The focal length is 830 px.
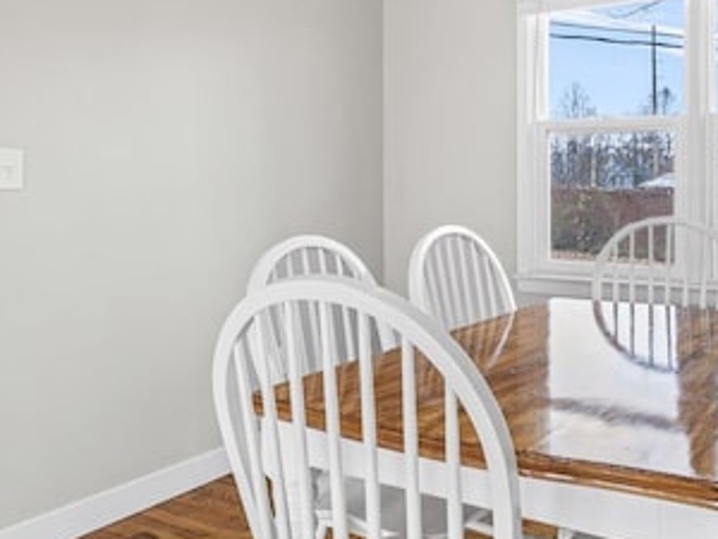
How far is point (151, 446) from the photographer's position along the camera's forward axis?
314 centimetres

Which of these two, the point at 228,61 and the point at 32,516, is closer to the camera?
the point at 32,516

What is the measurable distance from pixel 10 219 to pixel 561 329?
5.51 ft

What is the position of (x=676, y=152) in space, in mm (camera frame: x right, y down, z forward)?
(1342, -496, 3403)

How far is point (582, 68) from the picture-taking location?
12.0 feet

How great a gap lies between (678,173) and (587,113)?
0.50 metres

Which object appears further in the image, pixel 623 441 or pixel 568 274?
pixel 568 274

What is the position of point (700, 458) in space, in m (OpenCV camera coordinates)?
(0.50, 0.28, 1.22)

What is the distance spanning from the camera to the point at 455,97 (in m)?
3.95

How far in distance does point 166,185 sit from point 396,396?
1.83m

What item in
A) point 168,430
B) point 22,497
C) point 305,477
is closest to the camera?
point 305,477

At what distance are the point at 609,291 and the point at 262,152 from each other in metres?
1.57

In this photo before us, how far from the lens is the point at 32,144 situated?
2.66m

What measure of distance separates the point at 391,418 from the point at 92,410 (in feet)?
5.92

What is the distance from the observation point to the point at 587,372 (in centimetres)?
176

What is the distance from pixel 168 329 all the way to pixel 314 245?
3.70 ft

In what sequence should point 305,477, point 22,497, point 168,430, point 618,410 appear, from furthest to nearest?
point 168,430 > point 22,497 > point 618,410 > point 305,477

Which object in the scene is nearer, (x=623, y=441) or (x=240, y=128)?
(x=623, y=441)

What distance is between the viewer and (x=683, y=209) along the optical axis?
3.39 m

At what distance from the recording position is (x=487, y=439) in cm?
107

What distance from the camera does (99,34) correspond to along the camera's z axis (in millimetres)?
2815

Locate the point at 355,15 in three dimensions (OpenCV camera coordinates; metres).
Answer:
(-0.01, -1.24, 3.98)

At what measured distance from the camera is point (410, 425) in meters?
1.13
